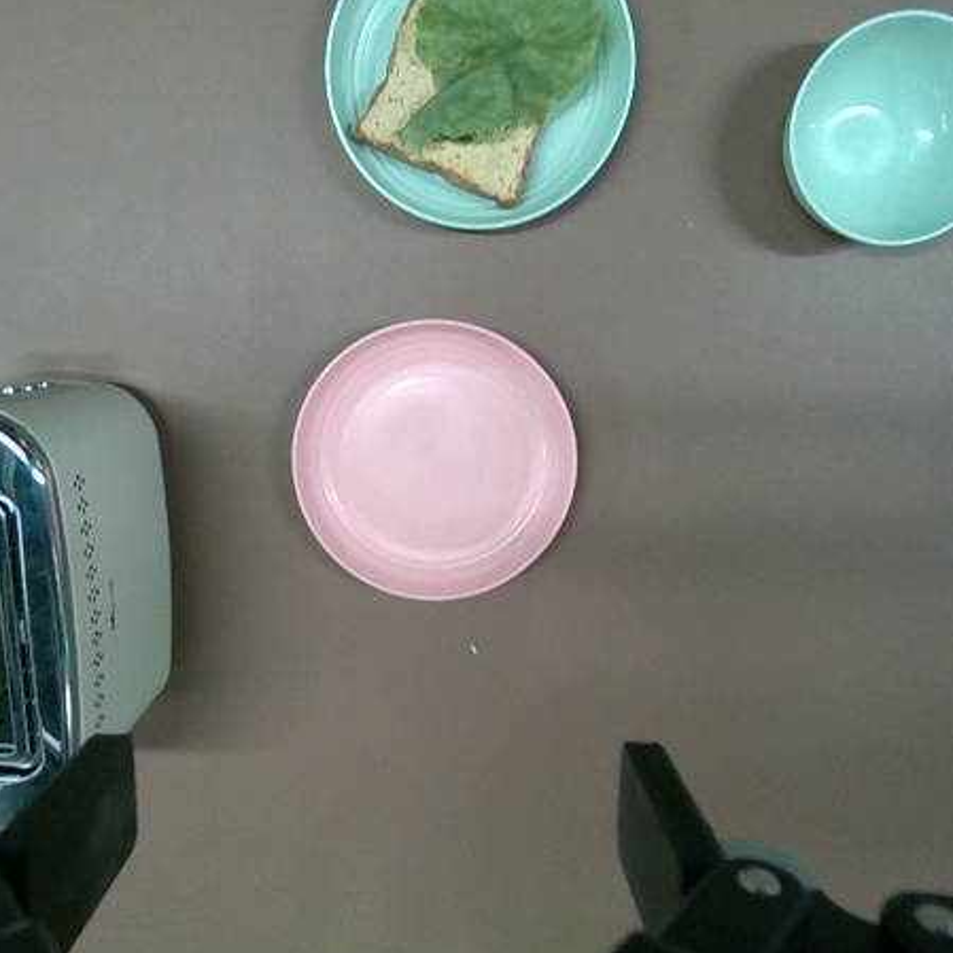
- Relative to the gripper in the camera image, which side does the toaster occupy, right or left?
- left
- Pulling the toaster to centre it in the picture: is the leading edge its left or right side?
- right
